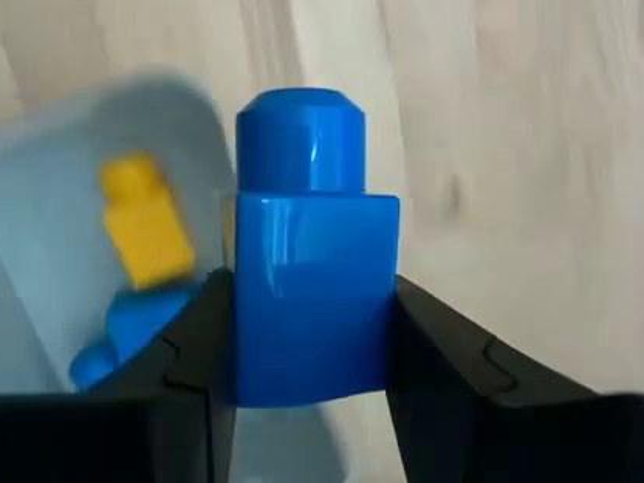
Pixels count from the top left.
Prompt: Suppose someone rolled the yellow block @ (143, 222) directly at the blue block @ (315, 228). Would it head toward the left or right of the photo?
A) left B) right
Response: B

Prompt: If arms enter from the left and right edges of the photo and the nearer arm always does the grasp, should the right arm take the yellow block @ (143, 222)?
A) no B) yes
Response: A

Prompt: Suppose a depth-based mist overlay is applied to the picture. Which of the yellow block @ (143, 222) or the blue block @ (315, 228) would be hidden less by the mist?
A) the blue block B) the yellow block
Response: A

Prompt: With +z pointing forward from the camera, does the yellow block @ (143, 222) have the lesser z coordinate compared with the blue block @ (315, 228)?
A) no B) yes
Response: A

